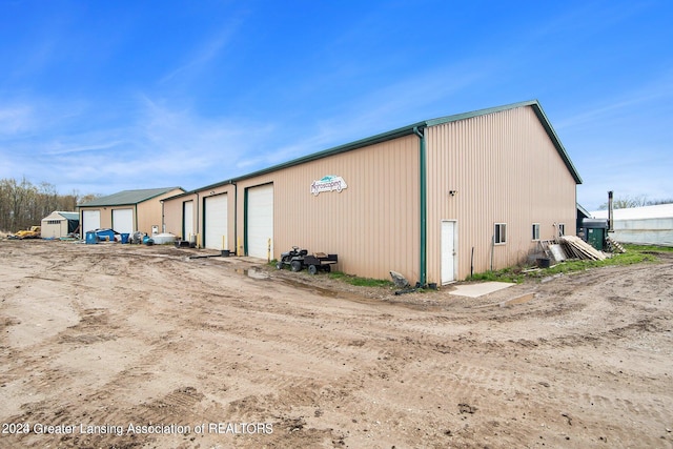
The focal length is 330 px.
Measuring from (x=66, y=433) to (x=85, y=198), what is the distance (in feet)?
247

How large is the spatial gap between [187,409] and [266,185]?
1569 cm

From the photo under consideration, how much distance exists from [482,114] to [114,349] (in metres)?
13.4

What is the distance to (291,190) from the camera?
52.4ft

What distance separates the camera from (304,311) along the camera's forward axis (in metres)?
7.32

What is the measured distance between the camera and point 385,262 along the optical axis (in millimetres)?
11273

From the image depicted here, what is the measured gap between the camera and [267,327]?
241 inches

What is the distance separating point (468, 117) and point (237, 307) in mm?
10222

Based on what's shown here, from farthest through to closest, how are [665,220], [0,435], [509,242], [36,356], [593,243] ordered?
[665,220]
[593,243]
[509,242]
[36,356]
[0,435]

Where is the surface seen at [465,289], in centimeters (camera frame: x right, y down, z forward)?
(392, 198, 1016)

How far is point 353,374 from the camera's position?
414 centimetres

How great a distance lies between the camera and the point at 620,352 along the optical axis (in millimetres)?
4949

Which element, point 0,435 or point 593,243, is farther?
point 593,243

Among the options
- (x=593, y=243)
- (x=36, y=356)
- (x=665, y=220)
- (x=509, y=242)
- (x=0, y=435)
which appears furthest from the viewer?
(x=665, y=220)

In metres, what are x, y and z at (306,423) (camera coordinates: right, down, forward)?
(-0.28, 1.84, 3.09)

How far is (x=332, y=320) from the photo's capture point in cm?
668

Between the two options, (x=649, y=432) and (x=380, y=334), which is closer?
(x=649, y=432)

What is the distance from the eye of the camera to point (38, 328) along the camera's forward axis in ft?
19.3

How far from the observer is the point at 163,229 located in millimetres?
32781

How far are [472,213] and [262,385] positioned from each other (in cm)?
1051

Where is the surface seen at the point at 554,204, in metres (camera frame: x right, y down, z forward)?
(12.13, -1.11, 18.56)

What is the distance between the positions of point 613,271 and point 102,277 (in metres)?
18.9
